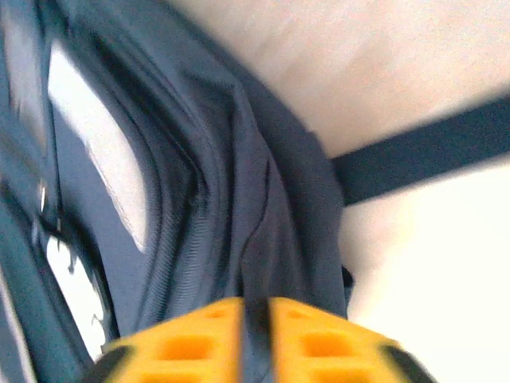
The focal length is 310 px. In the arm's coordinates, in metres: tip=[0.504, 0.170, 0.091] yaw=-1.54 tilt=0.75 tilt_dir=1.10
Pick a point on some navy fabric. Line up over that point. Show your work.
Navy fabric: pixel (470, 137)
Spot straight below the gripper: (268, 306)
Offset right in the picture ≈ 0.044 m
Offset up in the picture ≈ 0.053 m
Picture right, in the arm's axes = (cos(yaw), sin(yaw)) = (cos(-1.54), sin(-1.54)) = (0.031, -1.000)
Picture up, in the arm's axes = (-sin(yaw), cos(yaw)) = (1.000, 0.031)
Move = offset right * picture right + offset up * picture up = 0.044 * (0.031, -1.000) + 0.053 * (1.000, 0.031) = (0.054, -0.042) m
Goal = tip + move = (0.504, 0.170) + (0.054, -0.042) = (0.558, 0.128) m
Distance to move = sqrt(0.054^2 + (-0.042)^2) = 0.068 m
Lined up before the move (within 0.02 m)? 0.068 >= 0.02, so no
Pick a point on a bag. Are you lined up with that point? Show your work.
Bag: pixel (167, 191)
Spot straight below the gripper: (268, 306)
Offset right in the picture ≈ -0.045 m
Offset up in the picture ≈ 0.033 m
Picture right, in the arm's axes = (cos(yaw), sin(yaw)) = (cos(-1.54), sin(-1.54)) = (0.031, -1.000)
Picture up, in the arm's axes = (-sin(yaw), cos(yaw)) = (1.000, 0.031)
Move = offset right * picture right + offset up * picture up = -0.045 * (0.031, -1.000) + 0.033 * (1.000, 0.031) = (0.032, 0.046) m
Goal = tip + move = (0.504, 0.170) + (0.032, 0.046) = (0.536, 0.216) m
Distance to move = sqrt(0.032^2 + 0.046^2) = 0.056 m
Lined up (within 0.02 m)? 0.056 >= 0.02, so no
